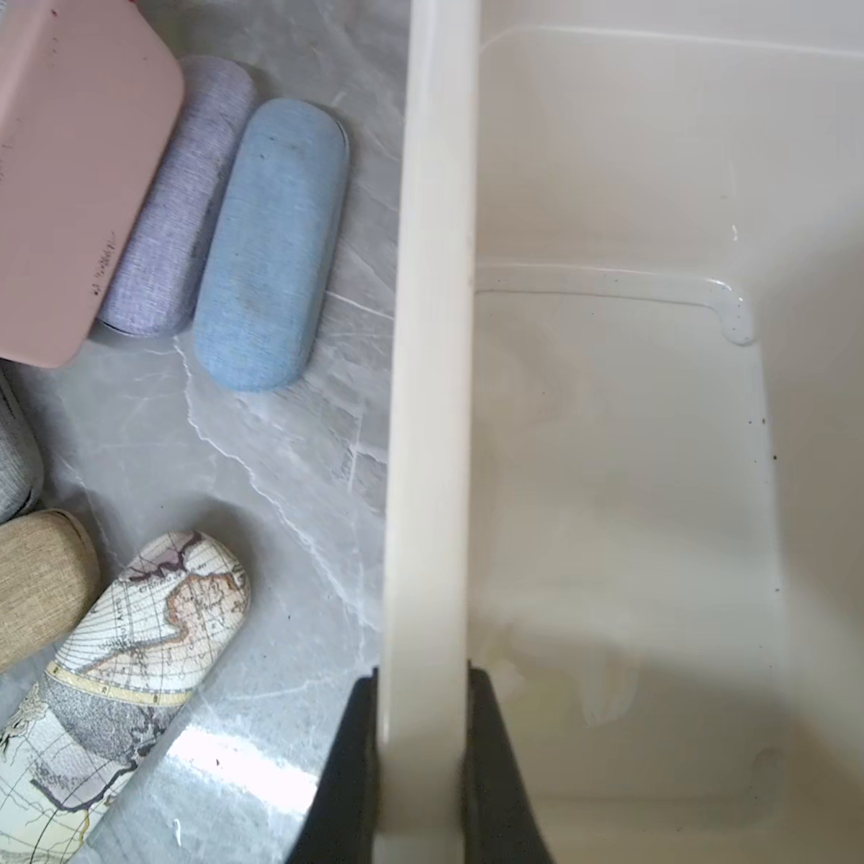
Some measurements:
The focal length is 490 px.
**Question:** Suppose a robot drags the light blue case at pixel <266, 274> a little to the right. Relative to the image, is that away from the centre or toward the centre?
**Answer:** toward the centre

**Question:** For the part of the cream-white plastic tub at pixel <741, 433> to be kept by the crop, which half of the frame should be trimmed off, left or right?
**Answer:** left

